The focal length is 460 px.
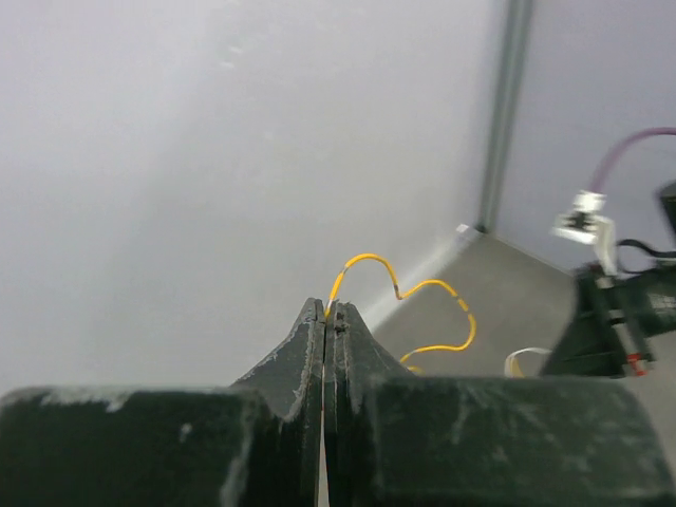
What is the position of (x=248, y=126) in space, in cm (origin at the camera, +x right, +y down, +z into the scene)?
(-8.5, -12.1, 43.5)

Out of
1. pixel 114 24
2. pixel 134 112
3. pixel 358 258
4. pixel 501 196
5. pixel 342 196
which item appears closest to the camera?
pixel 114 24

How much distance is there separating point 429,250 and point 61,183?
59.8 cm

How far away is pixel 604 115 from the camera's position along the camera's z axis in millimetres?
642

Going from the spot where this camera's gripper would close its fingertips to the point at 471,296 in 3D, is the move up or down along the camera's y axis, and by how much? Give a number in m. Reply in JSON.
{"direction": "down", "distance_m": 0.053}

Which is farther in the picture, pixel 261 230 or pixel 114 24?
pixel 261 230

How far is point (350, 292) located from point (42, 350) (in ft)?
1.333

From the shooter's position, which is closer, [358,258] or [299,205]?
[299,205]

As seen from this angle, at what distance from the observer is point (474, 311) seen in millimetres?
736

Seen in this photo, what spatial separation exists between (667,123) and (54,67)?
27.01 inches

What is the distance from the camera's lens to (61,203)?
349 mm

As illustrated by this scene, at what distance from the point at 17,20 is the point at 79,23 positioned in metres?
0.036

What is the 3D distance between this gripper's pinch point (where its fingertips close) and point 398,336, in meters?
0.587

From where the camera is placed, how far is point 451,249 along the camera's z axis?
848mm

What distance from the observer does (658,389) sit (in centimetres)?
61.0

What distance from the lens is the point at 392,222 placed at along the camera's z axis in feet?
2.248

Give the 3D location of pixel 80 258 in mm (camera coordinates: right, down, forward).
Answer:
(-214, 4, 378)

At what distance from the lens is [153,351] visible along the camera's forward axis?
18.78 inches

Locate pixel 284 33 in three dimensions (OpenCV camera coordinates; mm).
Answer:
(-49, -202, 418)

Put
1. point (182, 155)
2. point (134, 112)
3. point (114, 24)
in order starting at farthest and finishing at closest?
point (182, 155), point (134, 112), point (114, 24)

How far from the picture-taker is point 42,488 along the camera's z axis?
2.9 cm

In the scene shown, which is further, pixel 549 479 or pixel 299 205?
pixel 299 205

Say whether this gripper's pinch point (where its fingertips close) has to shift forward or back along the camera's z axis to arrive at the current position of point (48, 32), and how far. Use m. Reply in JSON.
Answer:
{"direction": "forward", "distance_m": 0.148}

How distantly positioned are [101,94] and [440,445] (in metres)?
0.377

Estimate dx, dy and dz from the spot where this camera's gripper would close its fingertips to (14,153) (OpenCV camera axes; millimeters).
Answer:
(-221, -88, 164)

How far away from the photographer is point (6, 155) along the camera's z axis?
311mm

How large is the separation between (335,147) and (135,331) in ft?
0.955
